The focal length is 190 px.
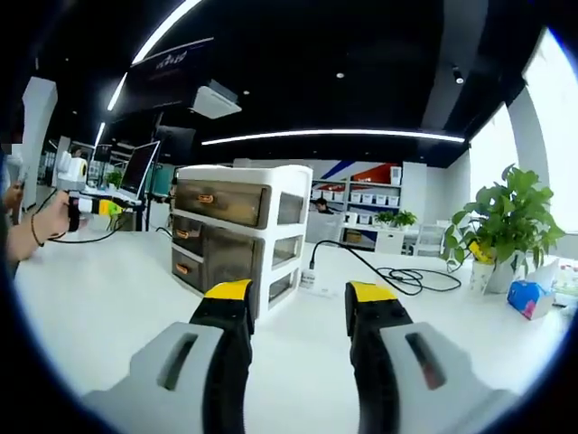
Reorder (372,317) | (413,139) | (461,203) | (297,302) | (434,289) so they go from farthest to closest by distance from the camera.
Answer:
(413,139), (461,203), (434,289), (297,302), (372,317)

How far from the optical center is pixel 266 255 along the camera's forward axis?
24.6cm

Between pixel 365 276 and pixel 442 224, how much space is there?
259.8 centimetres

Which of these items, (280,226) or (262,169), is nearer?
(262,169)

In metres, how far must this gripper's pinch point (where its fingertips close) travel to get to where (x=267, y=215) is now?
0.13

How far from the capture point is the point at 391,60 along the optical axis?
173.2cm

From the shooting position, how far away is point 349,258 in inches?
29.20

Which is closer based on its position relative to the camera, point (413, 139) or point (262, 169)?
point (262, 169)

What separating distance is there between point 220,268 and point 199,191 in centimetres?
13.3

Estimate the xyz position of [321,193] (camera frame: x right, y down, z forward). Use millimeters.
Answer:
(682, -205, 5445)

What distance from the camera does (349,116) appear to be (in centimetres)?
351.0

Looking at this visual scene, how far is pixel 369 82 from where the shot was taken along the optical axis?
2.35 metres

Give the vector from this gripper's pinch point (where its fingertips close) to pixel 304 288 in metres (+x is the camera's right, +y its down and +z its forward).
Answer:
(0.006, 0.144, 0.274)

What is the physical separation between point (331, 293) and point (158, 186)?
6.712 ft

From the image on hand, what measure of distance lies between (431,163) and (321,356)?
5.80 meters

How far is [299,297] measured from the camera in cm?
35.0

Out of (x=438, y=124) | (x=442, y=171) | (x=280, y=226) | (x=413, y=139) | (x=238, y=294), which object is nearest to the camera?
(x=238, y=294)

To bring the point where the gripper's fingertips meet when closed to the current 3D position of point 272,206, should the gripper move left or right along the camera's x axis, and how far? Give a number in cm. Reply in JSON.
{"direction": "left", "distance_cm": 4.4}

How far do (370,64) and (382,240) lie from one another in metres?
2.49

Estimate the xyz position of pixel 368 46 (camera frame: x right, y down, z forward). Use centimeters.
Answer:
(85.9, -187.4, 162.7)

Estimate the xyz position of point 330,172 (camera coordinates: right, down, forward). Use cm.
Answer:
(97.9, -83.6, 544.1)

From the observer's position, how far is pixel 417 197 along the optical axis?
170.73 inches

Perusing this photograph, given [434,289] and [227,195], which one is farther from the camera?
[434,289]

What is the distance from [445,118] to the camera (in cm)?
244.0

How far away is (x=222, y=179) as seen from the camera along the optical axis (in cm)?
26.8

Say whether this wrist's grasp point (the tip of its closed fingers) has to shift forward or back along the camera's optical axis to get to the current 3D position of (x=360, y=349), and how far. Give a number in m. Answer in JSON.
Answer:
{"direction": "back", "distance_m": 0.072}

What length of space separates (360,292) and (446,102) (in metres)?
3.43
